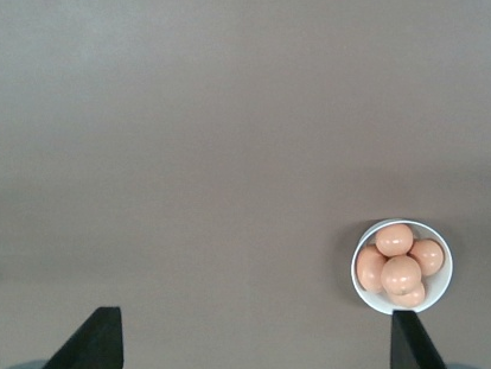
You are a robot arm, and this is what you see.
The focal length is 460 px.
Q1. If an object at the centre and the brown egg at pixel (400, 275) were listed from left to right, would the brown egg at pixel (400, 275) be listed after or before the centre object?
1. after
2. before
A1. 1.

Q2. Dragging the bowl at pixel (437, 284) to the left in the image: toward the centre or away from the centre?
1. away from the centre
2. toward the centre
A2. 2.

